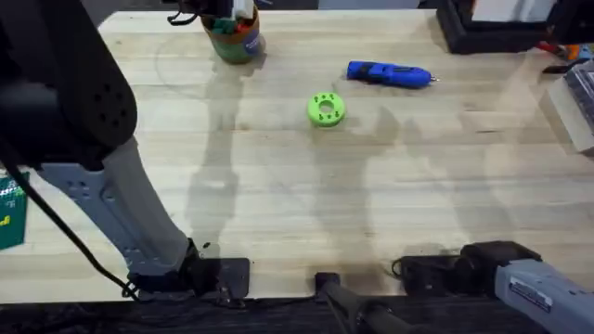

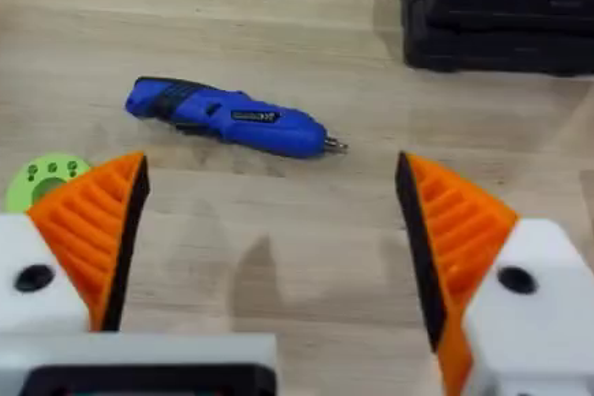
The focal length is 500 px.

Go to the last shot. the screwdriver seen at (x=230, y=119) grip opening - 2.1 inches.
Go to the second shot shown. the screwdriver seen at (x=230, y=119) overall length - 8.8 inches.
